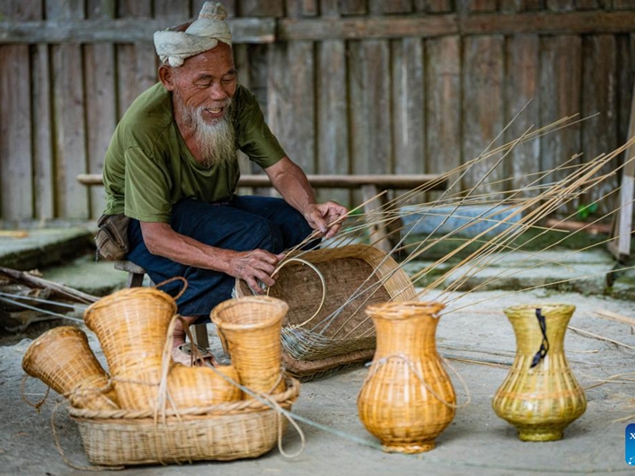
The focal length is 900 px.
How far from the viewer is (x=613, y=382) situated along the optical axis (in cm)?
300

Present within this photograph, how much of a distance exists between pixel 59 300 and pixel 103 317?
2.39m

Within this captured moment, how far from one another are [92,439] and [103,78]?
4.51 meters

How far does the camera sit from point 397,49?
20.5 feet

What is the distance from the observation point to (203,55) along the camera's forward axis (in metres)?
3.27

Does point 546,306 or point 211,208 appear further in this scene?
point 211,208

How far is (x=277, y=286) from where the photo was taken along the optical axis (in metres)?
3.30

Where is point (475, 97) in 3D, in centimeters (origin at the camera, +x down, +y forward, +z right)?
(-97, 624, 110)

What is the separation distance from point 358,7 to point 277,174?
285 cm

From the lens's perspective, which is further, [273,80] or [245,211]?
[273,80]

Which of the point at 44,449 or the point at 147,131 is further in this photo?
the point at 147,131

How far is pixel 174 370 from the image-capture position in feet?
7.74

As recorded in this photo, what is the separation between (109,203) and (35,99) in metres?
3.36

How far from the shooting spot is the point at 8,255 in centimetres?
507

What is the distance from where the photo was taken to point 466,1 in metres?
6.09

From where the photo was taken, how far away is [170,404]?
2.29 metres

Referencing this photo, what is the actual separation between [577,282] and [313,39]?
256 cm

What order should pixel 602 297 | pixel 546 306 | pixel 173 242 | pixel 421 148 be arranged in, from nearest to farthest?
pixel 546 306 → pixel 173 242 → pixel 602 297 → pixel 421 148

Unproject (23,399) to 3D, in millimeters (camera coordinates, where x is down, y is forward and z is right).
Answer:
(503, 2815, -916)

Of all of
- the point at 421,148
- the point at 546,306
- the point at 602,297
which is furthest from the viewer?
the point at 421,148

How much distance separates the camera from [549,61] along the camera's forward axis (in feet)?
20.1

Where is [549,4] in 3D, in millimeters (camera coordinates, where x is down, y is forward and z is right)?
(-1564, 6040, 1555)

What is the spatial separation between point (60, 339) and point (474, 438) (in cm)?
120
